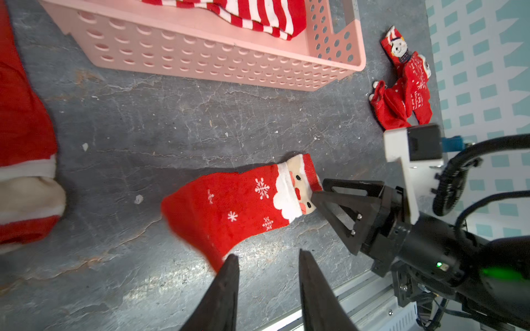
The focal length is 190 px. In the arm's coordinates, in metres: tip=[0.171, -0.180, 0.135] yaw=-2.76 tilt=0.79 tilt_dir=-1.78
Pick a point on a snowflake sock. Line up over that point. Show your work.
Snowflake sock: at (227, 207)
Where the gripper would land: (215, 229)
Error right in the image ≈ 0.012 m
Error up in the image ≈ 0.020 m
Image right, in the arm's axes = (cos(yaw), sin(yaw)) = (cos(-2.76), sin(-2.76)) = (-0.928, -0.372)
Image up, in the arm's axes = (-sin(yaw), cos(yaw)) = (0.372, -0.928)
Move = error right × image right + error up × image up = 0.012 × (-0.928, -0.372) + 0.020 × (0.372, -0.928) = (-0.004, -0.023) m
New position = tip + move = (0.171, -0.180) + (-0.004, -0.023) = (0.167, -0.203) m
Length of the move = √((-0.004)² + (-0.023)²) = 0.023 m
Already lined up (within 0.02 m)? 0.023 ≥ 0.02, so no
